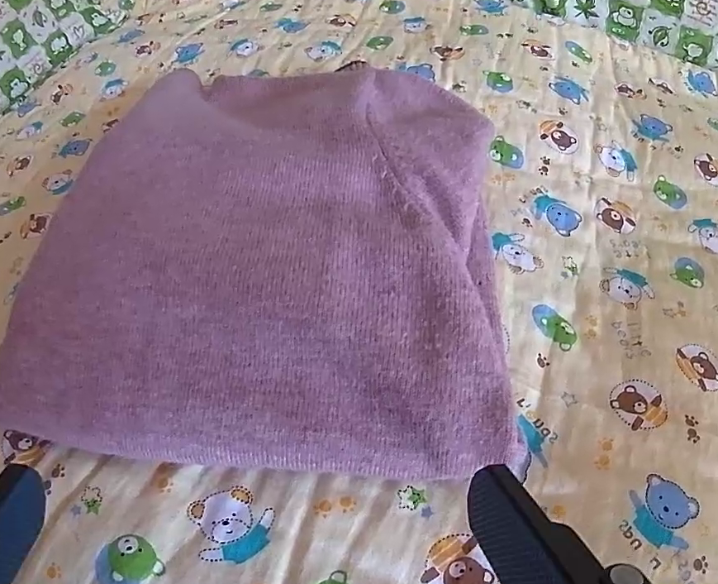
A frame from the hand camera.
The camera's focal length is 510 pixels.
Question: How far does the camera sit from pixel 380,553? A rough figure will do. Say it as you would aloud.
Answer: Seventeen centimetres

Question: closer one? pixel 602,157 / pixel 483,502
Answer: Pixel 483,502

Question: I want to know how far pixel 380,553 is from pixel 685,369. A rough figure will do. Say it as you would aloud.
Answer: Eighteen centimetres

